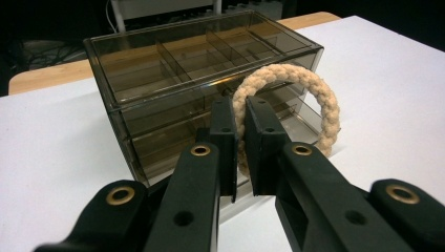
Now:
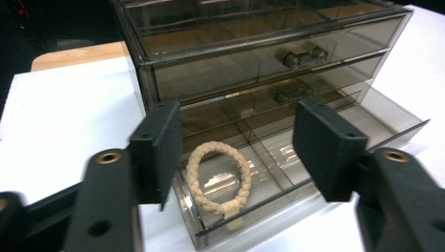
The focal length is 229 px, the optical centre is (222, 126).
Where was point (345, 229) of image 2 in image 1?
[274, 215]
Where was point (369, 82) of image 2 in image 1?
[302, 97]
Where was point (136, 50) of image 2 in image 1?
[108, 99]
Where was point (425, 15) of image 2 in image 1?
[366, 25]
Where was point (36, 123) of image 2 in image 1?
[22, 145]
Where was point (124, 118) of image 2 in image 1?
[101, 135]
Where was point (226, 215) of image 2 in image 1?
hidden
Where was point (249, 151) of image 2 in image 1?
hidden
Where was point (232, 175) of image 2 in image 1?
hidden
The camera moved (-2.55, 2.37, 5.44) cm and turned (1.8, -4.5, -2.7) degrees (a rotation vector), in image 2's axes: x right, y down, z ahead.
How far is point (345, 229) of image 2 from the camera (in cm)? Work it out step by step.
In image 1: (274, 215)
Lens distortion: small
With the camera's turn undone = (274, 215) rotated by (-1.8, 4.5, 2.7) degrees = (290, 228)
Disparity in x = 290 - 345 = -55 px
Pixels from centre = 290 - 222 = 68 px
Depth = (focal length × move right - pixels from centre × move ahead) / disparity = (229 × (-2.55) - 68 × 5.44) / (-55) = (-583.95 - 369.92) / (-55) = -953.87 / (-55) = 17.3 cm
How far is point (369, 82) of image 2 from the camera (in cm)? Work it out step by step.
In image 1: (302, 97)
Lens distortion: small
With the camera's turn undone = (302, 97) rotated by (-1.8, 4.5, 2.7) degrees = (324, 108)
Disparity in x = 324 - 369 = -45 px
Pixels from centre = 324 - 222 = 102 px
Depth = (focal length × move right - pixels from centre × move ahead) / disparity = (229 × (-2.55) - 102 × 5.44) / (-45) = (-583.95 - 554.88) / (-45) = -1138.83 / (-45) = 25.3 cm
